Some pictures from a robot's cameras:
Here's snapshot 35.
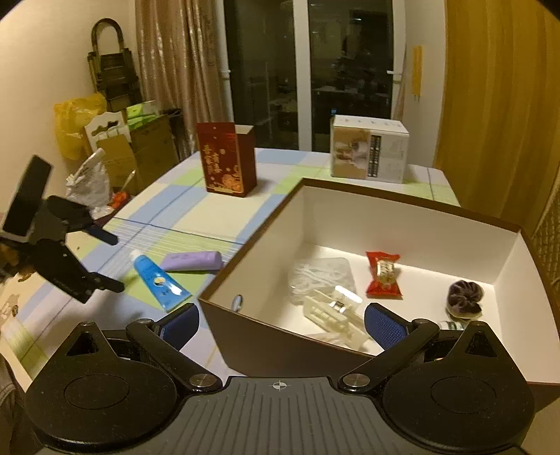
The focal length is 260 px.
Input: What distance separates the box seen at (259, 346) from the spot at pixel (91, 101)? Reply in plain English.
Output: Going straight from the box seen at (259, 346) to the spot at pixel (91, 101) covers 177.4 centimetres.
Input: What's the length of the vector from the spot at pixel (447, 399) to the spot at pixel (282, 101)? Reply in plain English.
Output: Going straight from the spot at pixel (447, 399) to the spot at pixel (282, 101) covers 194.1 centimetres.
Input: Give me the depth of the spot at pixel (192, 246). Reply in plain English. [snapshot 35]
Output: Along the camera's viewing axis, the spot at pixel (192, 246) is 44.4 centimetres out.
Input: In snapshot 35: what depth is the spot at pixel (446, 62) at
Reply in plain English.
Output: In camera coordinates, the spot at pixel (446, 62) has a depth of 47.2 centimetres.
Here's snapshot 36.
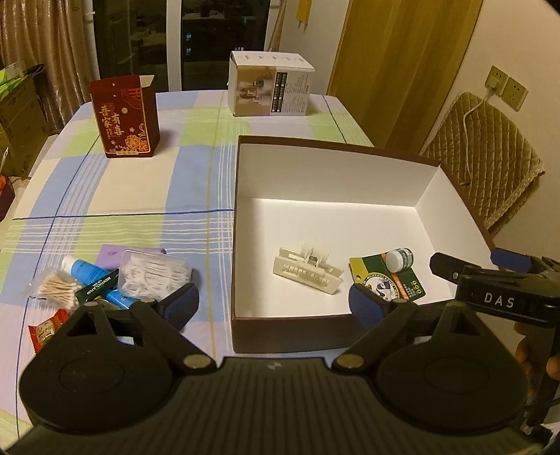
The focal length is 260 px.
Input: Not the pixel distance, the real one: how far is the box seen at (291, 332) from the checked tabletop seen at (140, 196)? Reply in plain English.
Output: A string stretched from the box seen at (291, 332) to the checked tabletop seen at (140, 196) would measure 32.8 centimetres.
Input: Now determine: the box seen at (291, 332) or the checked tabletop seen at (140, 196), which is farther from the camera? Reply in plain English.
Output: As for the box seen at (291, 332) and the checked tabletop seen at (140, 196), the farther away is the checked tabletop.
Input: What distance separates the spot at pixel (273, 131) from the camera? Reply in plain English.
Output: The photo places the spot at pixel (273, 131) at a depth of 55.3 centimetres.
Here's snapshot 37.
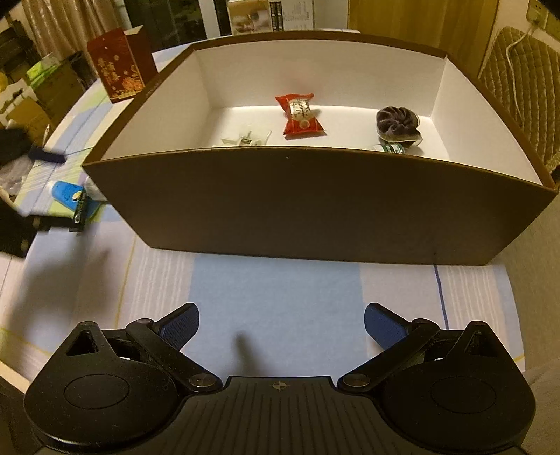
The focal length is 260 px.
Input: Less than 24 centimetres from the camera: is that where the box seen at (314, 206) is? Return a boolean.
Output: true
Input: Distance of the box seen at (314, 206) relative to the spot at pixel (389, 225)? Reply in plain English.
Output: The actual distance between the spot at pixel (389, 225) and the box seen at (314, 206) is close to 5.4 centimetres.
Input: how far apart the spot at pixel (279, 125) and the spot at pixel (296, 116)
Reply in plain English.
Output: As the crow flies, the spot at pixel (279, 125) to the spot at pixel (296, 116) is 3.5 centimetres.
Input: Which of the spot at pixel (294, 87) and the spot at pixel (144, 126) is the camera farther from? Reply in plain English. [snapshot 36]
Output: Of the two, the spot at pixel (294, 87) and the spot at pixel (144, 126), the farther is the spot at pixel (294, 87).
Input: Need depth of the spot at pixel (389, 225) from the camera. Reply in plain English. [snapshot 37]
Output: From the lens, the spot at pixel (389, 225) is about 16.7 centimetres away.
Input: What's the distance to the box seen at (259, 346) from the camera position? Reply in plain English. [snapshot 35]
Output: Looking through the camera, the box seen at (259, 346) is about 19.3 centimetres away.
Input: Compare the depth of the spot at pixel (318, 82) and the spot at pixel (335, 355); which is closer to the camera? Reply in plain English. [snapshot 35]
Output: Of the spot at pixel (318, 82) and the spot at pixel (335, 355), nearest the camera position is the spot at pixel (335, 355).
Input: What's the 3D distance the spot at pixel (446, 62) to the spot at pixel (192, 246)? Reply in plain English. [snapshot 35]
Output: The direct distance between the spot at pixel (446, 62) and the spot at pixel (192, 246) works out to 77.7 centimetres.
